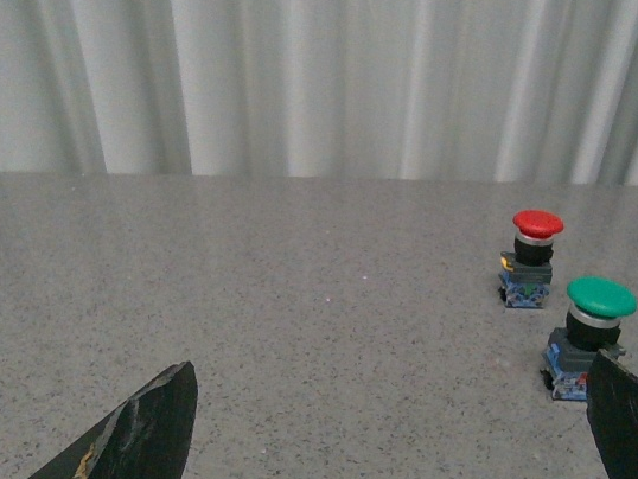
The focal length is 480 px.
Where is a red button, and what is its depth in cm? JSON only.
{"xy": [536, 224], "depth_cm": 36.3}
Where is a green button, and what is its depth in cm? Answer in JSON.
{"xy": [603, 297], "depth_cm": 26.8}
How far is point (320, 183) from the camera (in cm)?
69.2
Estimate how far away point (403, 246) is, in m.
0.500
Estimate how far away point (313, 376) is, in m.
0.321
